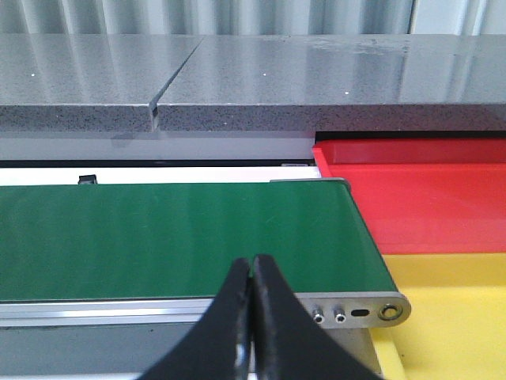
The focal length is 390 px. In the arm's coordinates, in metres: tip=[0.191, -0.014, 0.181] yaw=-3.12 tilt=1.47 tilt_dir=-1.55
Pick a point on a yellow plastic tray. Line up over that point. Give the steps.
Yellow plastic tray: pixel (452, 336)
Spot straight below the gripper: below the image
Gap right in the image ≈ 0.151 m
Gap up in the image ≈ 0.130 m
Image right, in the arm's axes = (cos(yaw), sin(yaw)) = (cos(-3.12), sin(-3.12)) = (-1.000, -0.022)
Image up, in the arm's axes = (-sin(yaw), cos(yaw)) = (0.022, -1.000)
Move = gap right · image right + gap up · image up = 0.151 · (-1.000, -0.022) + 0.130 · (0.022, -1.000) = (-0.148, -0.133) m
Goal = tip + move = (0.191, -0.014) + (-0.148, -0.133) = (0.043, -0.147) m
Length of the move = √((-0.148)² + (-0.133)²) = 0.199 m
Already lined up (within 0.02 m)? 0.199 ≥ 0.02, so no
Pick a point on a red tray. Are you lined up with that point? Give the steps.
Red tray: pixel (429, 195)
Spot straight below the gripper: below the image
Gap right in the image ≈ 0.217 m
Gap up in the image ≈ 0.339 m
Image right, in the arm's axes = (cos(yaw), sin(yaw)) = (cos(-3.12), sin(-3.12)) = (-1.000, -0.022)
Image up, in the arm's axes = (-sin(yaw), cos(yaw)) = (0.022, -1.000)
Move = gap right · image right + gap up · image up = 0.217 · (-1.000, -0.022) + 0.339 · (0.022, -1.000) = (-0.210, -0.344) m
Goal = tip + move = (0.191, -0.014) + (-0.210, -0.344) = (-0.019, -0.358) m
Length of the move = √((-0.210)² + (-0.344)²) = 0.403 m
Lined up (within 0.02 m)? 0.403 ≥ 0.02, so no
